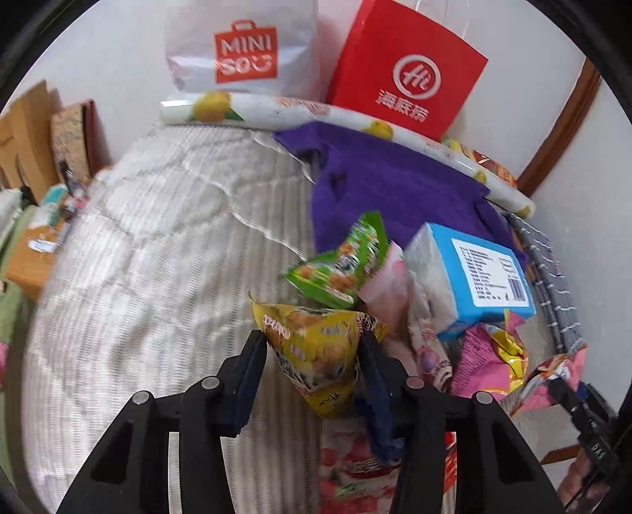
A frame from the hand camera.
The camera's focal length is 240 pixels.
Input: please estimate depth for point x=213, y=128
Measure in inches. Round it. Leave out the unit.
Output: 11
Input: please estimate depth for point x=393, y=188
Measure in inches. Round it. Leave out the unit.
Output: 12
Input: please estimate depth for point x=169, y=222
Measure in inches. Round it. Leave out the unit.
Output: 7
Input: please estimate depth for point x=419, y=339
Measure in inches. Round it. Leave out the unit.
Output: 6
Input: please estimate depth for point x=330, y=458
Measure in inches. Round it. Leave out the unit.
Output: 5
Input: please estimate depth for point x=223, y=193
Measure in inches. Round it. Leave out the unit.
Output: 9
